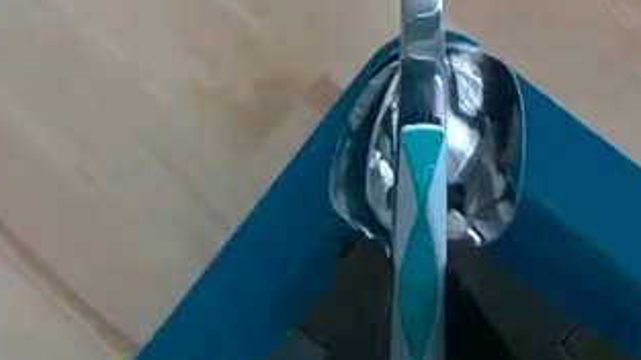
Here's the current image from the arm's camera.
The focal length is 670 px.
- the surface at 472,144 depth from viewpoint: 0.135 m
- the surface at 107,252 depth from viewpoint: 0.245 m
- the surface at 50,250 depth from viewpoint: 0.249 m
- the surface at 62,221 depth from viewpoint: 0.250 m
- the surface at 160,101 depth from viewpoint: 0.250 m
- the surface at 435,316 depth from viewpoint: 0.095 m
